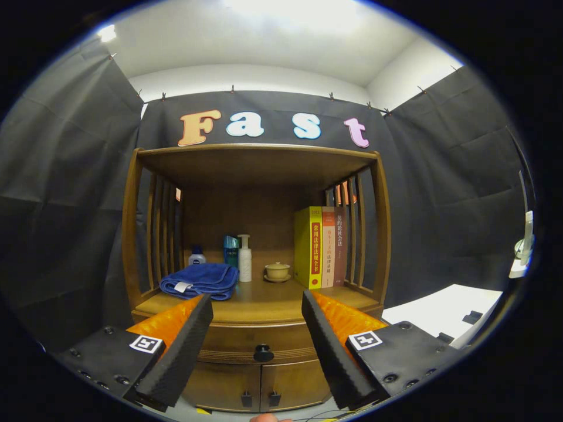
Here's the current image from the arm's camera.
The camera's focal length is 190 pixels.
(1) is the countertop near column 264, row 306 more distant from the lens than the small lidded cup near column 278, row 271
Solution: No
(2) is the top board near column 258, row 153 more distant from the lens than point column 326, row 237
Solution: No
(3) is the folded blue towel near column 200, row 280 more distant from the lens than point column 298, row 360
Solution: Yes
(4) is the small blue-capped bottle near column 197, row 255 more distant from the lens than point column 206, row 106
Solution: No
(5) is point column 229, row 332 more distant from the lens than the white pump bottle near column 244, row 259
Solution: No
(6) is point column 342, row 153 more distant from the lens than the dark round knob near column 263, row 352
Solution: Yes
